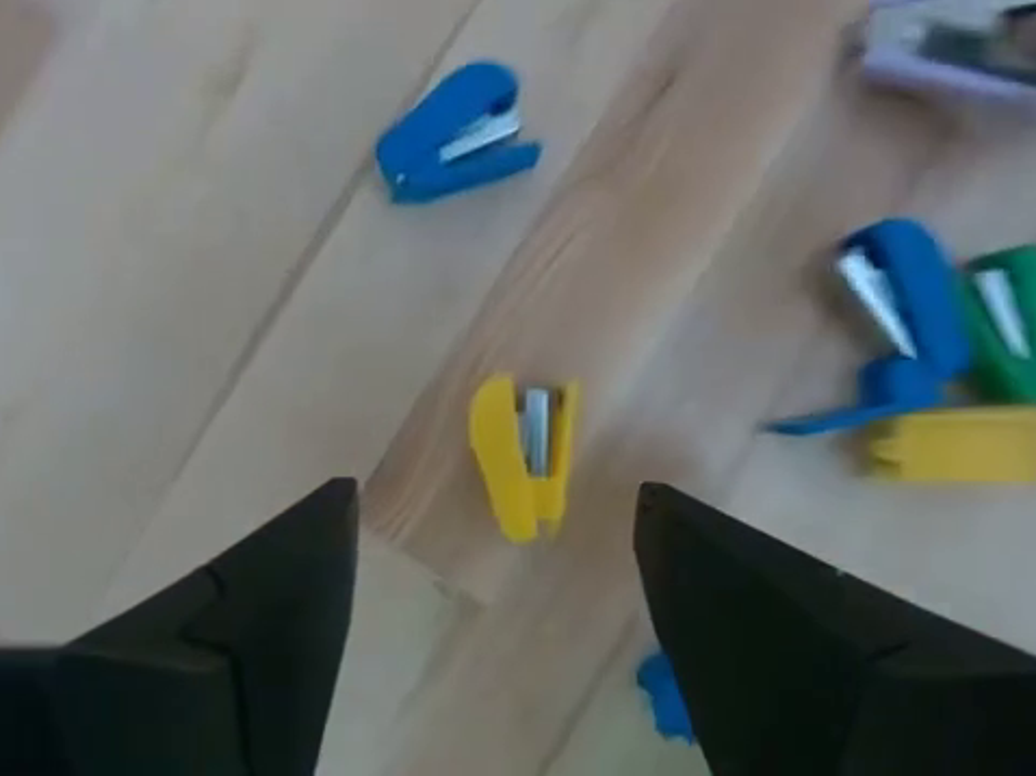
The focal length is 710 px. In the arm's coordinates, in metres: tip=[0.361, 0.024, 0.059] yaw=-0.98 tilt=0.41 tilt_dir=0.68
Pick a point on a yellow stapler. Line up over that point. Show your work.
Yellow stapler: at (521, 421)
Where the gripper would land: (486, 479)
Error right in the image ≈ 0.009 m
Error up in the image ≈ 0.013 m
Image right, in the arm's axes = (cos(yaw), sin(yaw)) = (cos(-0.98), sin(-0.98)) = (0.557, -0.830)
Image up, in the arm's axes = (-sin(yaw), cos(yaw)) = (0.830, 0.557)
Move = error right × image right + error up × image up = 0.009 × (0.557, -0.830) + 0.013 × (0.830, 0.557) = (0.016, 0.000) m
New position = tip + move = (0.361, 0.024) + (0.016, 0.000) = (0.377, 0.024) m
Distance to move = √(0.016² + 0.000²) = 0.016 m
Lined up before the move (within 0.02 m)? 0.016 < 0.02, so yes
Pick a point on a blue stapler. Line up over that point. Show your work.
Blue stapler: at (447, 150)
Where the gripper would land: (486, 479)
Error right in the image ≈ -0.010 m
Error up in the image ≈ 0.079 m
Image right, in the arm's axes = (cos(yaw), sin(yaw)) = (cos(-0.98), sin(-0.98)) = (0.557, -0.830)
Image up, in the arm's axes = (-sin(yaw), cos(yaw)) = (0.830, 0.557)
Move = error right × image right + error up × image up = -0.010 × (0.557, -0.830) + 0.079 × (0.830, 0.557) = (0.060, 0.052) m
New position = tip + move = (0.361, 0.024) + (0.060, 0.052) = (0.421, 0.076) m
Distance to move = √(0.060² + 0.052²) = 0.079 m
Lined up before the move (within 0.02 m)? 0.079 ≥ 0.02, so no
